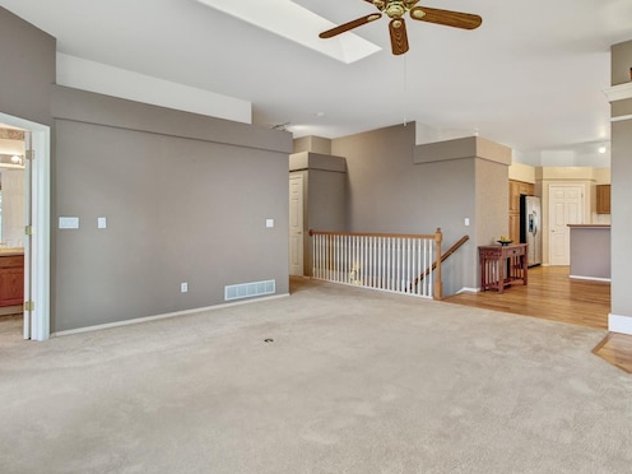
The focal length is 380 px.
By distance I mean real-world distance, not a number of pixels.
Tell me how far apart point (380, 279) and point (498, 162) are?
3.14 m

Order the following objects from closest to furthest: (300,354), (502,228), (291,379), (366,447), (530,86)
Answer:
(366,447)
(291,379)
(300,354)
(530,86)
(502,228)

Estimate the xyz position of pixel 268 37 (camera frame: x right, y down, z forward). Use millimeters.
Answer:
(-484, -2072, 3941)

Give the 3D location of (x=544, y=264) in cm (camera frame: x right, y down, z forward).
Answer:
(611, 73, 965)

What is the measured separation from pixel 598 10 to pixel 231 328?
4.82 metres

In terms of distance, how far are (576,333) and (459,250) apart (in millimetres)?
2964

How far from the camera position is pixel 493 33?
3.69 metres

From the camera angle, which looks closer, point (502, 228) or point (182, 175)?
point (182, 175)

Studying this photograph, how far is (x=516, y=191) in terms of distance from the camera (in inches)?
355

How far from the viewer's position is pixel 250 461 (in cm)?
193

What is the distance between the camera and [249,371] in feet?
10.1

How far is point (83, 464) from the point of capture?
1995 mm

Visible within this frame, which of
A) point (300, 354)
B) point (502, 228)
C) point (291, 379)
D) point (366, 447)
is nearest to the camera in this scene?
point (366, 447)

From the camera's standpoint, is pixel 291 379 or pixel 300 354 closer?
pixel 291 379

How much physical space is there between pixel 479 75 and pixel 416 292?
345cm

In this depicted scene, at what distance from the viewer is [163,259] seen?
4.99 metres

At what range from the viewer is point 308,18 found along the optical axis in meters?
3.99

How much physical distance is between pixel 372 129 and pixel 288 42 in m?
4.10

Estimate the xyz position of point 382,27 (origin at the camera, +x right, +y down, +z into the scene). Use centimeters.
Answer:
(67, -209, 368)

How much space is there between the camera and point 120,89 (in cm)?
487

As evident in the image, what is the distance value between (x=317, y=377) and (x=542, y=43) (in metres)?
4.10

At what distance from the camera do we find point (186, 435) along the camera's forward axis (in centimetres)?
220

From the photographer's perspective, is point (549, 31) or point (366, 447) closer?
point (366, 447)
